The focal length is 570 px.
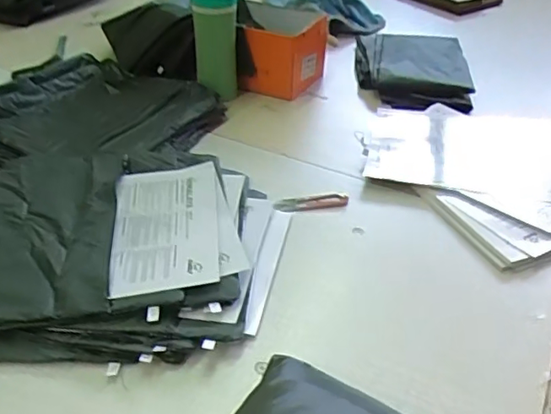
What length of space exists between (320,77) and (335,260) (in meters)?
0.508

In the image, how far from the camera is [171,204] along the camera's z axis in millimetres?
688

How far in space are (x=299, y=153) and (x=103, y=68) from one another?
1.327ft

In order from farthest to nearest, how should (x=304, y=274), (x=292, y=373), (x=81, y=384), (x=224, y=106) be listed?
(x=224, y=106) → (x=304, y=274) → (x=81, y=384) → (x=292, y=373)

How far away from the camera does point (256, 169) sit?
821 mm

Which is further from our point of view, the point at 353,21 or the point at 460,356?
the point at 353,21

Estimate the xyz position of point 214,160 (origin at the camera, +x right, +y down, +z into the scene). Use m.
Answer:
(-0.081, -0.063, 0.762)

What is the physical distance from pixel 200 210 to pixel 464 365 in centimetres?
34.3

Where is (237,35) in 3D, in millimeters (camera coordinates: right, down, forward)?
(-63, -287, 945)

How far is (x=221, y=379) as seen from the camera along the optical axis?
0.526 metres

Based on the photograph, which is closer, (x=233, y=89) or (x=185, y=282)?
(x=185, y=282)

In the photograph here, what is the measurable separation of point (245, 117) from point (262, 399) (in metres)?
0.573

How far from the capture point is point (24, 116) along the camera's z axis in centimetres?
88.6

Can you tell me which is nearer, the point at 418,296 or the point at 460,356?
the point at 460,356

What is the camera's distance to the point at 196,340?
539 mm

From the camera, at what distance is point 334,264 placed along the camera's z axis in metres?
0.657

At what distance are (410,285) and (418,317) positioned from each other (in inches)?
1.83

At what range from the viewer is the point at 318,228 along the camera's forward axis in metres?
0.714

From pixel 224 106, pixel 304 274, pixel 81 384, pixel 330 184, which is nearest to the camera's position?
pixel 81 384

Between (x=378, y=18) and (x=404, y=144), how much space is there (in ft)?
2.008

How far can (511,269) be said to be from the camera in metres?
0.654

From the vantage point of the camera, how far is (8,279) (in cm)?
58.5

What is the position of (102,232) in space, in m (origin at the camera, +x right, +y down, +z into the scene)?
(-0.198, 0.029, 0.652)
